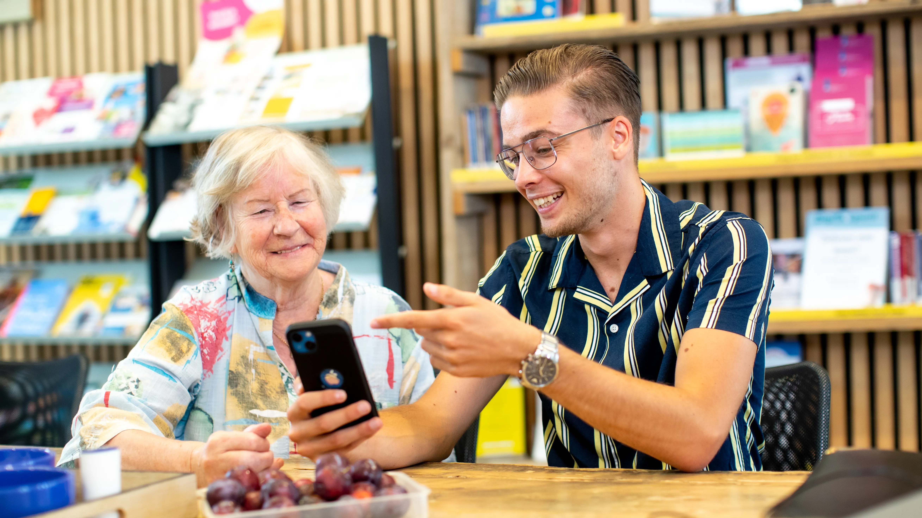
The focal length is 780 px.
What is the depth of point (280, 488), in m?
1.047
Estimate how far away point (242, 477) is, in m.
1.103
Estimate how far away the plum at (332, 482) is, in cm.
106.2
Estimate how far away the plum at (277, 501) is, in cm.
102.0
